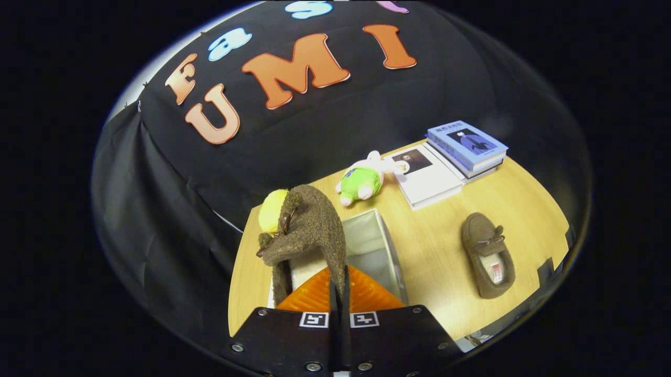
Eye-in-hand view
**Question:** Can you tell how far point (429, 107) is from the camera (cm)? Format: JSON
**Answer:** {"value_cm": 60.2}

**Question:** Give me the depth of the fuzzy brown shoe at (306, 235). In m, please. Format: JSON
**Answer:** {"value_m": 0.135}

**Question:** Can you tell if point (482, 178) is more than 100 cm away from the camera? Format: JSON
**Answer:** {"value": false}

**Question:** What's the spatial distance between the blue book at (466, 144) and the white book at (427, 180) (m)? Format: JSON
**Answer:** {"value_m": 0.186}

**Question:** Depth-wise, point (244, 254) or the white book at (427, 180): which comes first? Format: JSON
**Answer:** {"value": "white book at (427, 180)"}

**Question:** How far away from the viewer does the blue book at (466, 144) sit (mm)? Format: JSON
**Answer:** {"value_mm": 382}

